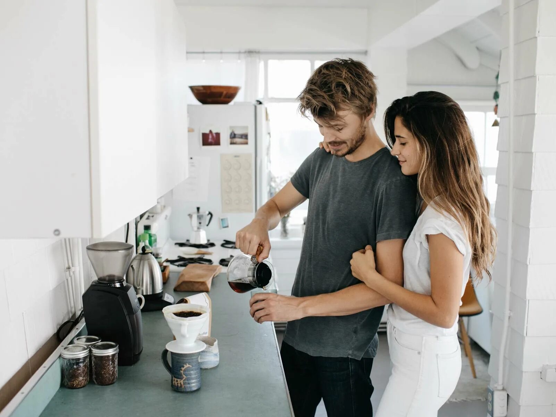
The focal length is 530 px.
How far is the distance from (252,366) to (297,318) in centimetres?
23

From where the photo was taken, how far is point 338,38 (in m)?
4.78

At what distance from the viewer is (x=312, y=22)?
4764mm

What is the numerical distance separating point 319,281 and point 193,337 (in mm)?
471

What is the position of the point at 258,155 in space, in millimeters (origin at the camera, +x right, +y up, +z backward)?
(-164, 440, -4384)

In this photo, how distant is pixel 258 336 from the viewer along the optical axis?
6.50 feet

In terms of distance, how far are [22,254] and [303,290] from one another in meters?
0.88

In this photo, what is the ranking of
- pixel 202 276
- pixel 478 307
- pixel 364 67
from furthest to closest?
pixel 478 307 > pixel 202 276 > pixel 364 67

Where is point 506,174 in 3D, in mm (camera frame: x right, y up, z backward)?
(1005, 149, -2311)

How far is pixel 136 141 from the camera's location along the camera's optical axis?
127 centimetres

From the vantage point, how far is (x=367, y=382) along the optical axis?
1.75m

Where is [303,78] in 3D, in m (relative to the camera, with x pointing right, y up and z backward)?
(0.24, 1.26, -5.14)

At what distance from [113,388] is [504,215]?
1.75 metres

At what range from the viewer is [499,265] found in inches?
94.2

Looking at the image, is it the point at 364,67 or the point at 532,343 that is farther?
the point at 532,343

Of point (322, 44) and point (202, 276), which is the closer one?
point (202, 276)

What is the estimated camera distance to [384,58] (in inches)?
183

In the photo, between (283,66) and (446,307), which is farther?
(283,66)

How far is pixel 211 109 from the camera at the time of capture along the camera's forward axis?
4.31 metres

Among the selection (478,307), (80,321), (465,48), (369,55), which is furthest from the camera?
(465,48)

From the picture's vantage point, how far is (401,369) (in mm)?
1576

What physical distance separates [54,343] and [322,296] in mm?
878

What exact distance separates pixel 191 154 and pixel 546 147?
2846mm
